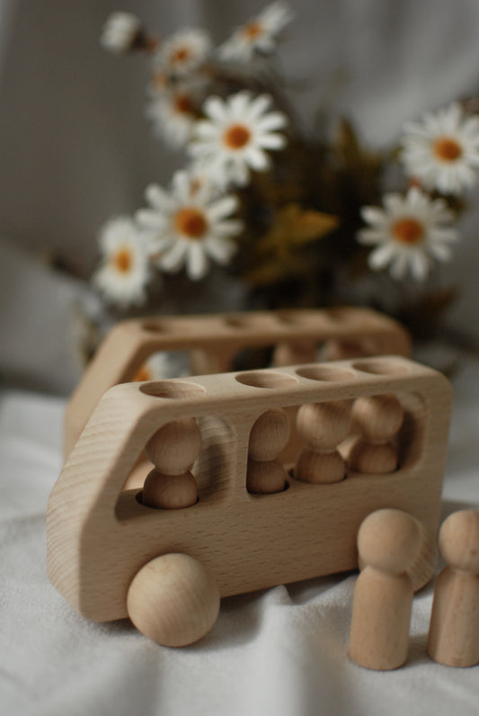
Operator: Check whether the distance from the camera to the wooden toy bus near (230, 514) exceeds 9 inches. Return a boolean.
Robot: true
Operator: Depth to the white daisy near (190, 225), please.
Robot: I'd estimate 23.7 inches.
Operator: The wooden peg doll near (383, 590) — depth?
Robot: 15.6 inches from the camera.
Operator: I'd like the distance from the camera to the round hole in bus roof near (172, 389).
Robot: It's about 17.0 inches away.
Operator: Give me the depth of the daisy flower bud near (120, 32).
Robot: Around 24.7 inches.
